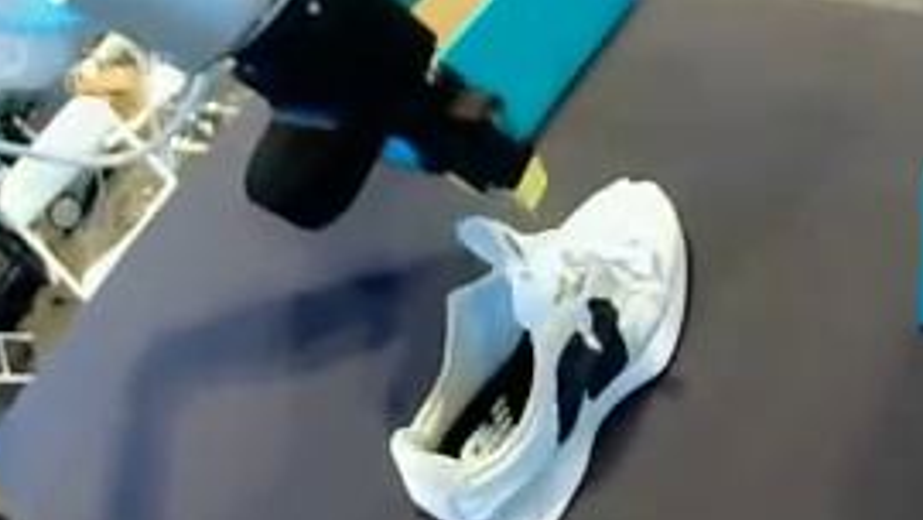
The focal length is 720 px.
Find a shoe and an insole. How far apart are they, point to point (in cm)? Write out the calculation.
Shoe: at (576, 313), depth ≈ 44.6 cm
Insole: at (493, 408), depth ≈ 48.7 cm
Gap across the image ≈ 8.0 cm
Depth gap = 48.7 − 44.6 = 4.1 cm
Total distance = √(gap across the image² + depth gap²) = √(8.0² + 4.1²) = 9.0 cm
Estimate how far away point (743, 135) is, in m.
0.552
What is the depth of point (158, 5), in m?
0.241
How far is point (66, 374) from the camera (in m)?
0.944
